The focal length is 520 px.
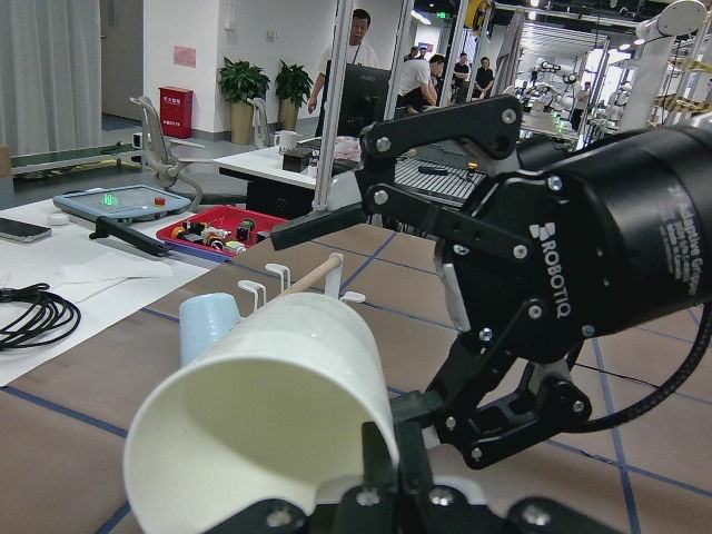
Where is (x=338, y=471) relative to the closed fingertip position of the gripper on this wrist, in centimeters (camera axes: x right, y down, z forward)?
(-2.0, 1.8, 3.3)

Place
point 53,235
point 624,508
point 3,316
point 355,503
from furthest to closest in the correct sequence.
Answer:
1. point 53,235
2. point 3,316
3. point 624,508
4. point 355,503

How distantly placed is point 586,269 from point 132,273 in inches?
40.72

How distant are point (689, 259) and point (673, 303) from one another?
1.8cm

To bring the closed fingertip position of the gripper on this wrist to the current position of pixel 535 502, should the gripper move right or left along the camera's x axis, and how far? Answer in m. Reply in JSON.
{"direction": "right", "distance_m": 0.025}

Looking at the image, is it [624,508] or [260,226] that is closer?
[624,508]

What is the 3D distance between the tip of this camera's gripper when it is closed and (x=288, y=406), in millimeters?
65

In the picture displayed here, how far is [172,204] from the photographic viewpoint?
1408 mm

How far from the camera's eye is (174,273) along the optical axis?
3.616ft

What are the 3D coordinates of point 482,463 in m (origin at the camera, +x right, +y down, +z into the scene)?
(0.053, 0.083, 0.220)

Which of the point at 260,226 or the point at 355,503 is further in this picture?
the point at 260,226

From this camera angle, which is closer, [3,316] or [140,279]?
[3,316]

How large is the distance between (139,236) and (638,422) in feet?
3.42

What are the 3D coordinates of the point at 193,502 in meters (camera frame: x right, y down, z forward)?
(-0.054, 0.075, 0.166)

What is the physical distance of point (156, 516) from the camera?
15.4 centimetres

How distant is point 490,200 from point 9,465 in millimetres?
532

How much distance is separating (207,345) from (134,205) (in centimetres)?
99.0

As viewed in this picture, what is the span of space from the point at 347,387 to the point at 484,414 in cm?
11.2

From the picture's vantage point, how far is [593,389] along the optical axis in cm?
79.7

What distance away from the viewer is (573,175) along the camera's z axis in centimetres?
19.6

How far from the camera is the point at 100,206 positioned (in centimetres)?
131.6

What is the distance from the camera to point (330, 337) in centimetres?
17.4

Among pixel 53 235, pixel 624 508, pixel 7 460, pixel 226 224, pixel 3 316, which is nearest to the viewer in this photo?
pixel 7 460

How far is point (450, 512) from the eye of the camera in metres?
0.11

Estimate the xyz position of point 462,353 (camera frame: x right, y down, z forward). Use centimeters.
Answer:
(4.4, 3.6, 22.2)

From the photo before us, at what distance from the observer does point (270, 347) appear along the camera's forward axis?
15.3 cm

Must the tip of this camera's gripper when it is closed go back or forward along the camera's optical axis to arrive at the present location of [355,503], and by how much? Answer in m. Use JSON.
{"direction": "back", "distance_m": 0.049}
